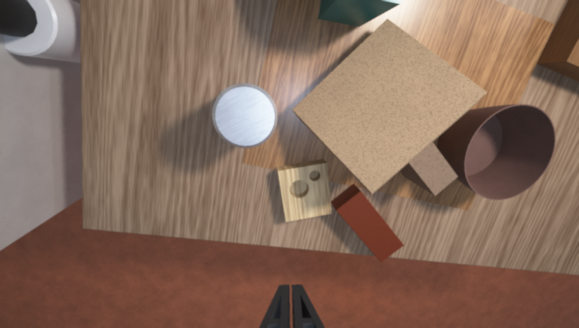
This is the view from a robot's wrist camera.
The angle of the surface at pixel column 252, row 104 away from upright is 90°.
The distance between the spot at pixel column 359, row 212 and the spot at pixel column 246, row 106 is 261 millimetres.
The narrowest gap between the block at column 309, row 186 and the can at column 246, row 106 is 66 millimetres.
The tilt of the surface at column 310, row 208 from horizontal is 0°.
